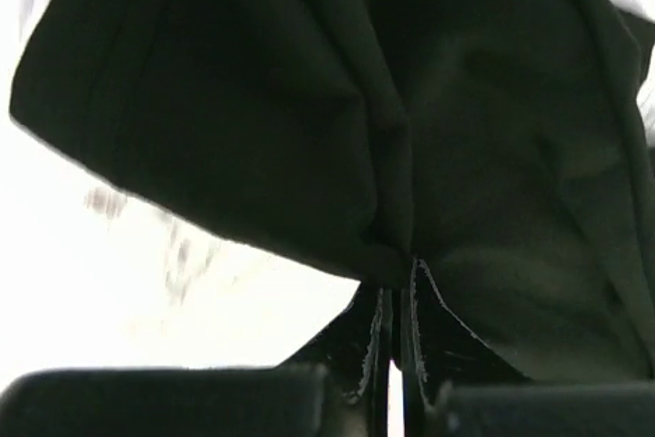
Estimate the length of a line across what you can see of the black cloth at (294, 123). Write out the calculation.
Real size ≈ 17.6 cm
Opposite edges: (21, 123), (641, 123)
Apparent size = 641 − 21 = 620 px
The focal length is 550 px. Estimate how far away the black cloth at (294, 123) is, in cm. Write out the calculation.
Distance = focal length × real size ÷ apparent size = 550 × 17.6 ÷ 620 = 15.6 cm
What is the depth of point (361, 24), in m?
0.14
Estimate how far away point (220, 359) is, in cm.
19.3
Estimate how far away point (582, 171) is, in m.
0.18
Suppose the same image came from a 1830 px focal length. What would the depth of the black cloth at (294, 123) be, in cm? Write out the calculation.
Distance = focal length × real size ÷ apparent size = 1830 × 17.6 ÷ 620 = 51.9 cm
